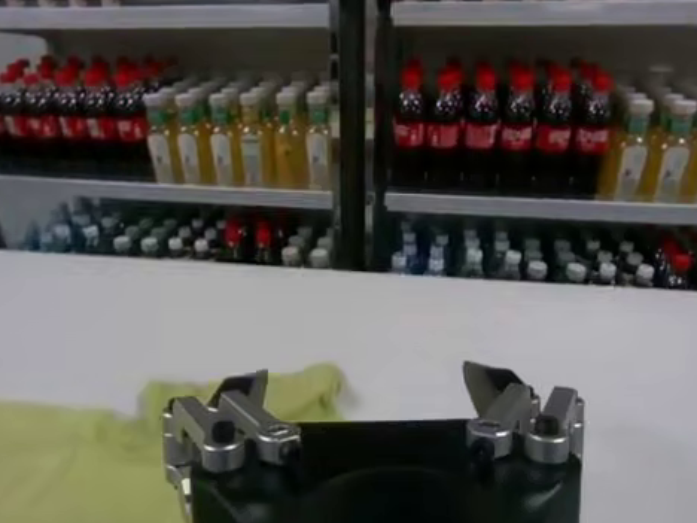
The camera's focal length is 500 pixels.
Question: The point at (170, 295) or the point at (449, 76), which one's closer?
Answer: Closer: the point at (170, 295)

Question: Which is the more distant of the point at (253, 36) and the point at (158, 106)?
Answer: The point at (253, 36).

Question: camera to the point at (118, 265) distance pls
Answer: About 59.4 centimetres.

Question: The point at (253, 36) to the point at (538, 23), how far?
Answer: Roughly 72.1 centimetres.

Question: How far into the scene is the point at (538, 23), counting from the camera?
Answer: Somewhere near 87.6 centimetres.

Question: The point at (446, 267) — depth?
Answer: Close to 113.5 centimetres.

